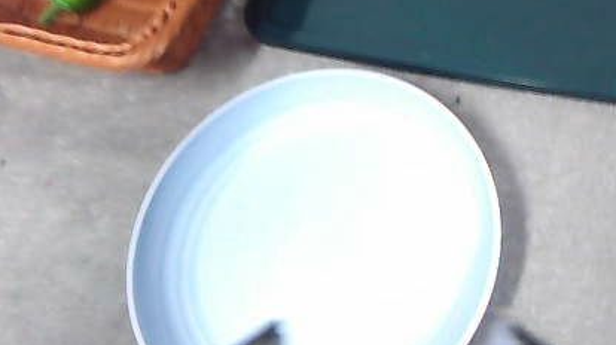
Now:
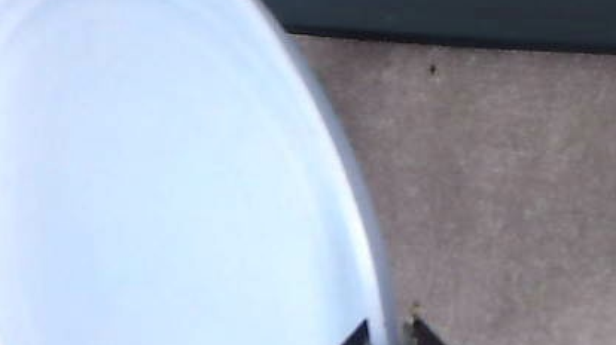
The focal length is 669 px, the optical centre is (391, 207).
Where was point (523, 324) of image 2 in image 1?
[515, 317]
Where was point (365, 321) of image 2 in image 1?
moved
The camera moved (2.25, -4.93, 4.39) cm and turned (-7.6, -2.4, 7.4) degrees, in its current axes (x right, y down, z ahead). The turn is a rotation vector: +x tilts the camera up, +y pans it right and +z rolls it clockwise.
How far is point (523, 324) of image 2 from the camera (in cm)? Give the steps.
In image 1: (515, 317)
Lens distortion: small
With the camera's turn undone = (515, 317) rotated by (7.6, 2.4, -7.4) degrees = (550, 210)
Parallax in y = 210 − 324 = -114 px
Pixels from centre = 210 − 207 = 3 px
Depth = (focal length × move down − pixels from centre × move ahead) ÷ parallax = (669 × (-4.93) − 3 × 4.39) ÷ (-114) = (-3298.17 − 13.17) ÷ (-114) = -3311.34 ÷ (-114) = 29.0 cm
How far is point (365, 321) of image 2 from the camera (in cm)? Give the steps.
In image 1: it moved, so can't triangulate
Depth by eye ≈ 12.9 cm
